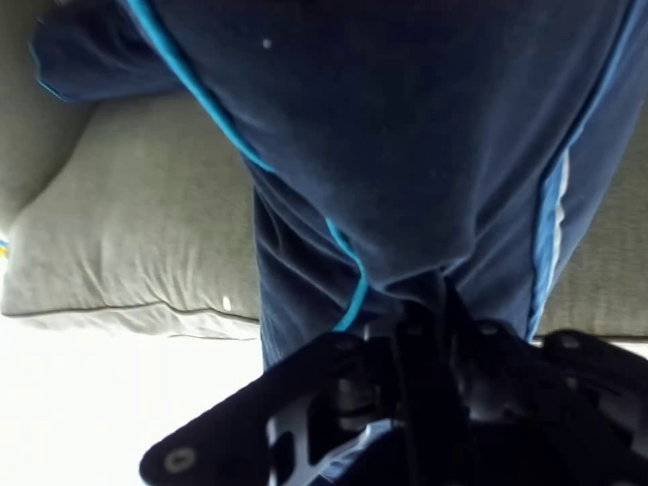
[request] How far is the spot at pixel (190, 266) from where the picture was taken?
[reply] Approx. 74.8 centimeters.
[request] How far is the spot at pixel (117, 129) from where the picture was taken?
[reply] Approx. 86.7 centimeters.
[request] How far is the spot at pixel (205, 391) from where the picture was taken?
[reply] Approx. 107.9 centimeters.
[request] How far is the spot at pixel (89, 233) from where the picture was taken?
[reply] Approx. 83.5 centimeters.
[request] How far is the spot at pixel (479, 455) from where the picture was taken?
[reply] Approx. 7.6 centimeters.
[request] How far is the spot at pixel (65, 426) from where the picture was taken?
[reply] Approx. 125.5 centimeters.
